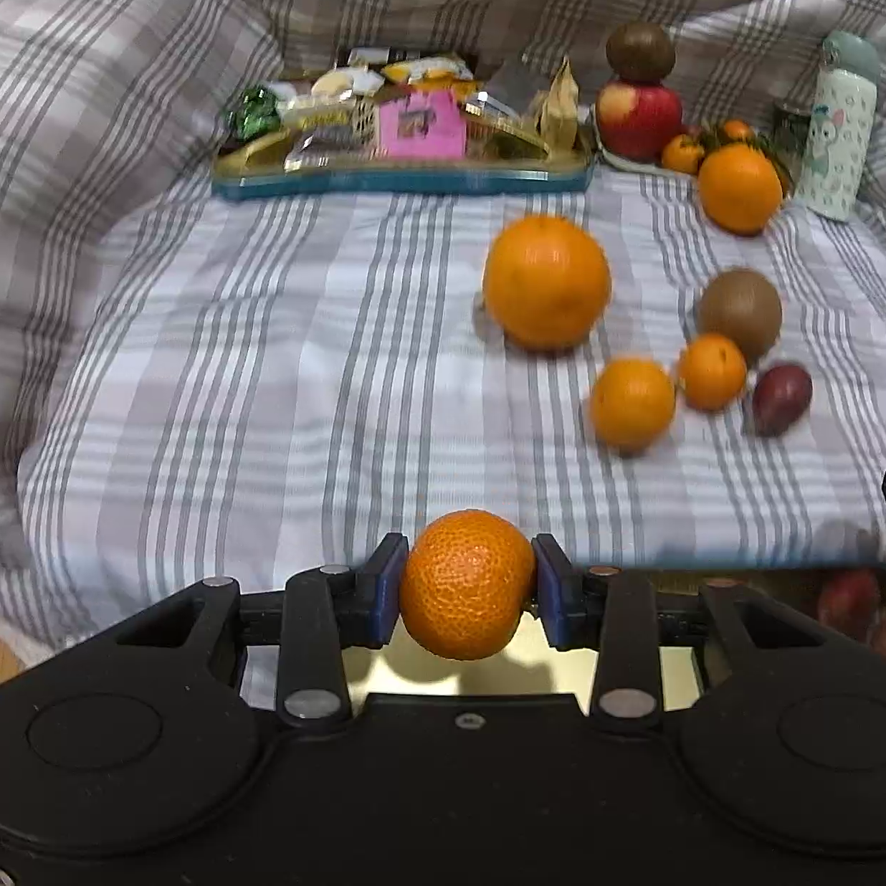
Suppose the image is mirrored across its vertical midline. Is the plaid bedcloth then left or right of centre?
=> right
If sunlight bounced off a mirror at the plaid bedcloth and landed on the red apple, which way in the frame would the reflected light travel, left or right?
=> right
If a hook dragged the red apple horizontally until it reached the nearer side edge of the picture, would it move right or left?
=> right
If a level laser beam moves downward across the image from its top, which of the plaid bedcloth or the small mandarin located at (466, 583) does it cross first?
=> the plaid bedcloth
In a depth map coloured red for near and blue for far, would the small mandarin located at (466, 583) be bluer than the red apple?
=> no
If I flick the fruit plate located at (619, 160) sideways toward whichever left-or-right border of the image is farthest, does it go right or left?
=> left
